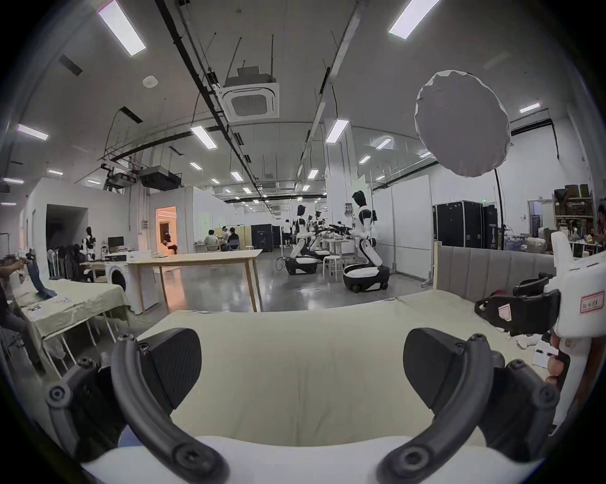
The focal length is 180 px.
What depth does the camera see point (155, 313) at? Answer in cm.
roughly 178 centimeters
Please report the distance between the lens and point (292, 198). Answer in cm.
roughly 792 centimeters
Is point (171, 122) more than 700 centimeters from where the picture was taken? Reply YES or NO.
NO
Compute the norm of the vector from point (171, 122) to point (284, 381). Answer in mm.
roughly 6646 millimeters
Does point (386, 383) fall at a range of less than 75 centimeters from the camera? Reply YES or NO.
YES
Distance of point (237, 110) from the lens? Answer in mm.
roughly 2509 millimeters
